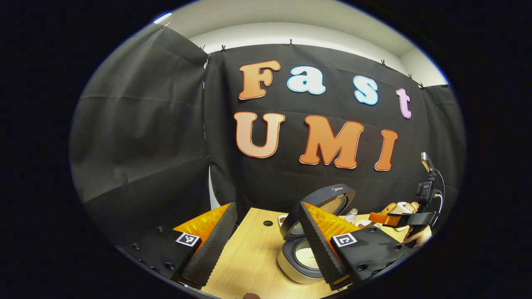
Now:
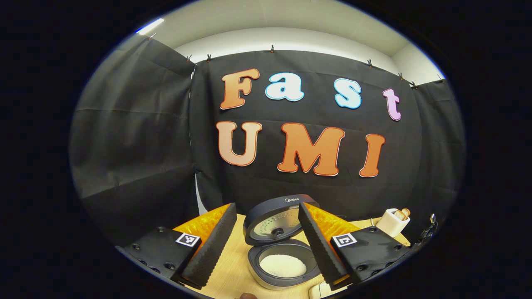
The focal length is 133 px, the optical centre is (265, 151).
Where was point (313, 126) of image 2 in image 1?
[335, 119]
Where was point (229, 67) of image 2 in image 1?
[247, 57]
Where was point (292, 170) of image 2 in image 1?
[314, 162]
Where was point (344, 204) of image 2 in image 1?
[359, 196]
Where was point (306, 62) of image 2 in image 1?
[326, 57]
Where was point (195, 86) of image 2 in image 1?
[209, 76]
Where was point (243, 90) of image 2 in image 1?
[264, 81]
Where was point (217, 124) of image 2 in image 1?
[236, 115]
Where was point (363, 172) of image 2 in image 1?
[378, 166]
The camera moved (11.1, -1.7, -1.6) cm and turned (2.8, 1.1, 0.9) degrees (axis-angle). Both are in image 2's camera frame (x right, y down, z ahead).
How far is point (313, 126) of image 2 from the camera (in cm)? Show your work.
Match in image 1: (335, 119)
Lens distortion: too large to triangulate
Depth ~ 68.5 cm
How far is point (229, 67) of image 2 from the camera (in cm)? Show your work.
Match in image 1: (247, 57)
Lens distortion: too large to triangulate
Depth ~ 79.0 cm
